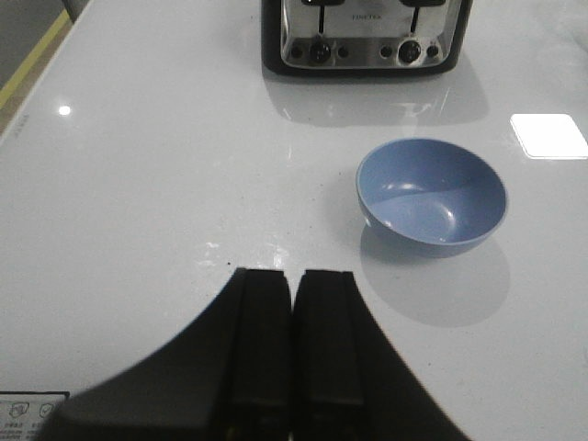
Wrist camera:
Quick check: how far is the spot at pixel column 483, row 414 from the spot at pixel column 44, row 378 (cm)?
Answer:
33.2 cm
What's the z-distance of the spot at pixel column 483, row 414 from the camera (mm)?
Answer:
334 mm
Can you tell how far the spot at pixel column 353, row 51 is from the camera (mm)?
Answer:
581 mm
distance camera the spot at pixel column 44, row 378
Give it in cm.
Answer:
34.9 cm
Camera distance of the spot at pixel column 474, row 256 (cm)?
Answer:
42.6 cm
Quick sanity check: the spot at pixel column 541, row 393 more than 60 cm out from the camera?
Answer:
no
